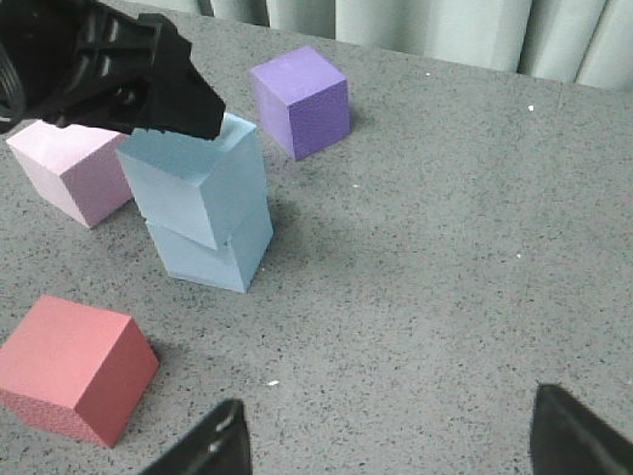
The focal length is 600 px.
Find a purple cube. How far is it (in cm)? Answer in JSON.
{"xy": [300, 90], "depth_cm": 48.8}
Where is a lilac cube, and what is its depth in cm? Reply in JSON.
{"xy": [71, 165], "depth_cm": 42.9}
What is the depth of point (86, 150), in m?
0.439
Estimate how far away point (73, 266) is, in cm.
45.1
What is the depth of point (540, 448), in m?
0.109
